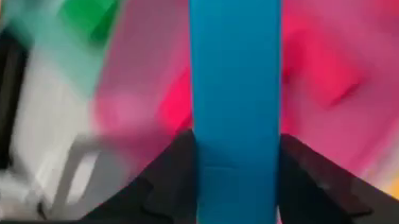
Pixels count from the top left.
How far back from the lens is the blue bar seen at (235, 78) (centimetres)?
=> 8.5 centimetres
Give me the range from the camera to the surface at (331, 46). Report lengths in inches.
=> 8.6 inches
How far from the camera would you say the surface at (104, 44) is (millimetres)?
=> 347 millimetres
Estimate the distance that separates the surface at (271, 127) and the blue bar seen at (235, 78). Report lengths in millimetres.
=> 16 millimetres
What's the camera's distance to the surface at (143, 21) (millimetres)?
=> 263 millimetres
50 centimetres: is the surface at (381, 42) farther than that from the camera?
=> no
